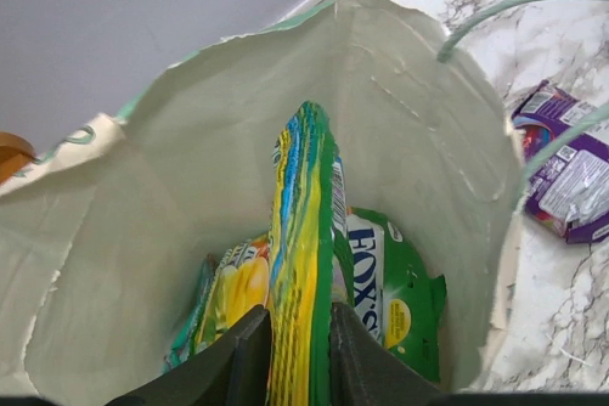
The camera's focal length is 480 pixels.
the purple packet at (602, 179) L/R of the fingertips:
right
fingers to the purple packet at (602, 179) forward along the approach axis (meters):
0.200
